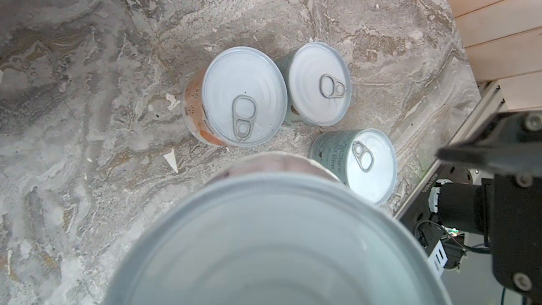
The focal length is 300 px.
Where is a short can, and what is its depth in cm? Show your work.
Pixel: (315, 72)
Edge pixels: (311, 42), (318, 125)
Apparent size = sqrt((318 - 311)^2 + (125 - 42)^2) = 83 px
Actual size: about 7.3 cm
Distance = focal length * actual size / apparent size = 300 * 7.3 / 83 = 26.4 cm
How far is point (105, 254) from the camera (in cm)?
22.8
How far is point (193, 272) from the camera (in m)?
0.059
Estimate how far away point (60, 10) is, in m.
0.228
